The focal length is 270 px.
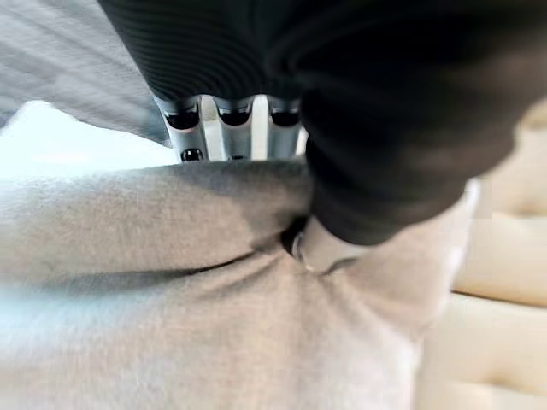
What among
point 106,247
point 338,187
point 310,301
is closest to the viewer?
point 338,187

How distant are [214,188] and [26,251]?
7.0 cm

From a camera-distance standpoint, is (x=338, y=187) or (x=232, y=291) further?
(x=232, y=291)

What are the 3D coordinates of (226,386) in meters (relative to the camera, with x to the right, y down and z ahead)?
(-0.019, 0.059, 0.095)

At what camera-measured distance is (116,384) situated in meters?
0.090

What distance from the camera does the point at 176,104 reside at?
10.2cm

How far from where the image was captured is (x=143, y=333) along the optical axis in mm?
92

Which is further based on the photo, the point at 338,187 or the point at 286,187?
the point at 286,187

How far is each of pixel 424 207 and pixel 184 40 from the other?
0.075 metres

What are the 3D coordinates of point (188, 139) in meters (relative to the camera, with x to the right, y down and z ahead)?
(-0.043, -0.039, 0.129)

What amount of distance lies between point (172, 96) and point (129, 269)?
6.4 cm

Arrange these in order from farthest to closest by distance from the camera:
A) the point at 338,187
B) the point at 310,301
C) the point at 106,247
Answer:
the point at 310,301 → the point at 106,247 → the point at 338,187

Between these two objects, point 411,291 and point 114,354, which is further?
point 411,291

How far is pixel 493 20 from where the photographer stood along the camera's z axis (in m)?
0.035

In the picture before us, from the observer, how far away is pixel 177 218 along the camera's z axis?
0.091 m

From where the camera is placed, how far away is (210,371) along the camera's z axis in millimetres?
95

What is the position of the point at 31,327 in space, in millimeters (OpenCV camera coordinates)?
(-90, 39, 97)

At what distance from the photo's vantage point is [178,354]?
0.306 ft

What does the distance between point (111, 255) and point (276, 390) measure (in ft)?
0.255

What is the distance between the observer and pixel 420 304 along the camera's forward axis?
0.125 m

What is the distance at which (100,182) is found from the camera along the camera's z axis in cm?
8.6

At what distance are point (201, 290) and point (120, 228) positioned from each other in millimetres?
34
